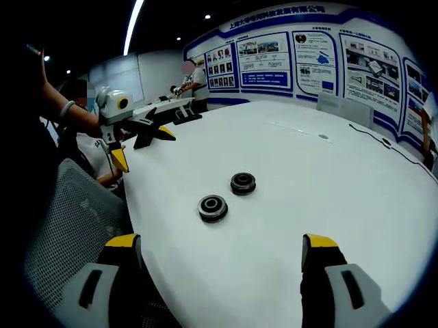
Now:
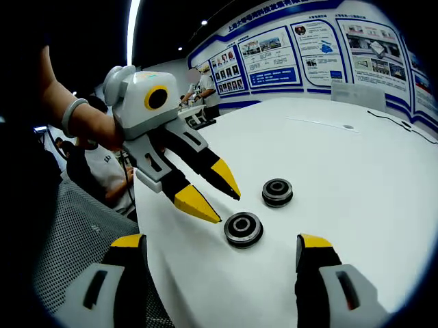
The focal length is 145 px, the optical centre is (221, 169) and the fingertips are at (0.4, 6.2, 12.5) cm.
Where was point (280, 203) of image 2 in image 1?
[244, 191]
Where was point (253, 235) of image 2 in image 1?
[219, 211]
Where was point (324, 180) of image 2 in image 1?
[286, 178]
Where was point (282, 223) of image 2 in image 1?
[244, 207]
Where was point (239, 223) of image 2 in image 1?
[209, 202]
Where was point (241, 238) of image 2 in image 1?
[210, 213]
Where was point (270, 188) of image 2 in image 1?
[237, 179]
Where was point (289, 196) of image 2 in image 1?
[252, 186]
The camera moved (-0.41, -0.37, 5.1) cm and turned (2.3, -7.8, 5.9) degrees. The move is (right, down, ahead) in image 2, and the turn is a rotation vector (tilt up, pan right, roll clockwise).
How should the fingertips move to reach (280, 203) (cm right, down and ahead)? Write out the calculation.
In image 1: (244, 191)
Lens distortion: too large to triangulate
Depth ≈ 17.2 cm
Right of the camera ≈ 7.5 cm
Down from the camera ≈ 4.4 cm
Offset = (right, down, depth) - fingertips = (7.5, 4.4, 17.2) - (0.4, 6.2, 12.5) = (7.1, -1.8, 4.7) cm
Between the fingers? no
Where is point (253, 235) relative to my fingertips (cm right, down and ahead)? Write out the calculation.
In image 1: (219, 211)
Lens distortion: too large to triangulate
Depth ≈ 13.5 cm
Right of the camera ≈ 3.2 cm
Down from the camera ≈ 6.7 cm
Offset = (right, down, depth) - fingertips = (3.2, 6.7, 13.5) - (0.4, 6.2, 12.5) = (2.8, 0.5, 1.0) cm
Between the fingers? maybe
